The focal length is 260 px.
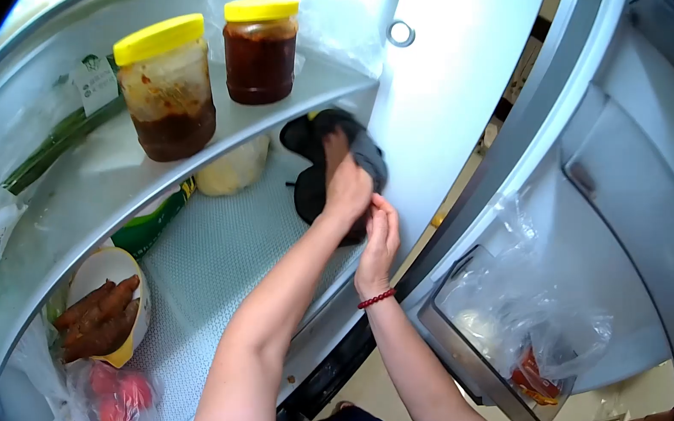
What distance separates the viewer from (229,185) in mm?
464

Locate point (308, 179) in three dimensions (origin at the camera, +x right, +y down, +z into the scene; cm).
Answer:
(-5.3, -5.7, 48.1)

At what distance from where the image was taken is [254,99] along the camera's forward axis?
0.784 feet

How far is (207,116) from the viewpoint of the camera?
7.13 inches

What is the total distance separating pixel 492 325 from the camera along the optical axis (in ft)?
0.872

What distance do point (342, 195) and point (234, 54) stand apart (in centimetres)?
23.7

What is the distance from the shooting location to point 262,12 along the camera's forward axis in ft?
0.558

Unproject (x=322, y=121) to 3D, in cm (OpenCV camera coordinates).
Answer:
(-2.3, -14.0, 39.7)

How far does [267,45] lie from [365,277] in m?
0.301

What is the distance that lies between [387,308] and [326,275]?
0.390ft

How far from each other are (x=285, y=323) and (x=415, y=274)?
12.67 inches

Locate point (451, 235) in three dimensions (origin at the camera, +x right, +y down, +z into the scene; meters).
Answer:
(0.179, 0.037, 0.386)

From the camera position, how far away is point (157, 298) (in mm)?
342

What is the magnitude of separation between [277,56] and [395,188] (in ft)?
0.927

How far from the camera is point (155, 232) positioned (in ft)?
1.215

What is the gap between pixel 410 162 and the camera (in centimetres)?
37.7

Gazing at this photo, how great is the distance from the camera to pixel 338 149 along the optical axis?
1.323 ft

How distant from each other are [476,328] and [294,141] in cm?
42.5
